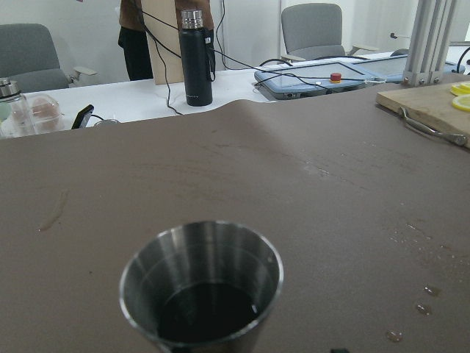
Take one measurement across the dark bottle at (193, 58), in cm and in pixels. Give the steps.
Physical span ≈ 6.8 cm
Endpoints: (181, 59), (208, 57)
Apparent span = √((208 - 181)² + (59 - 57)²) = 27 px
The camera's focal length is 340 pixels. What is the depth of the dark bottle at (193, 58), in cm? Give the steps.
Depth = focal length · physical span / apparent span = 340 · 6.8 / 27 = 85.6 cm
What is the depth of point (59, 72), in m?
1.920
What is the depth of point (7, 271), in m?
0.264
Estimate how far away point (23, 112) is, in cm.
53.8
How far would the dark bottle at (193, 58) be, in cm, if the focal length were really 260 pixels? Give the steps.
Depth = focal length · physical span / apparent span = 260 · 6.8 / 27 = 65.5 cm
